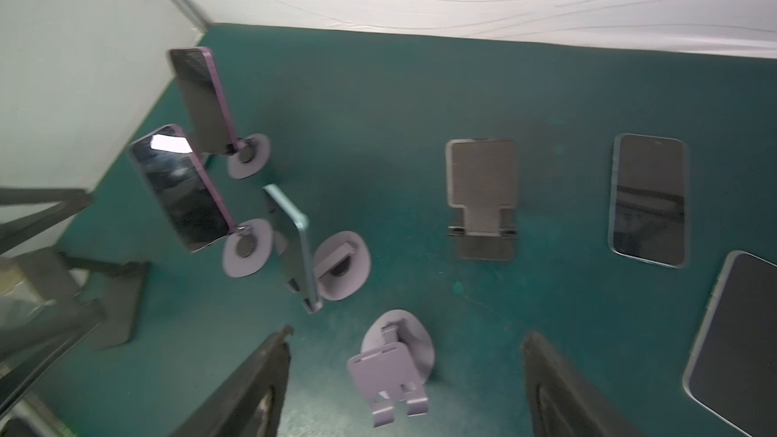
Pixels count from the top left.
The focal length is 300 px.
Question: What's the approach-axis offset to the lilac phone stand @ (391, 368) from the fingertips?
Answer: The lilac phone stand @ (391, 368) is 11.6 cm ahead.

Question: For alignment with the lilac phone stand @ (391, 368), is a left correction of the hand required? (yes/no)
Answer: Yes

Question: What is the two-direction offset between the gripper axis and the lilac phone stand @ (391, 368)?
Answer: To line the gripper up with the lilac phone stand @ (391, 368) in its own frame, it should move 1.2 cm left and 19.2 cm down.

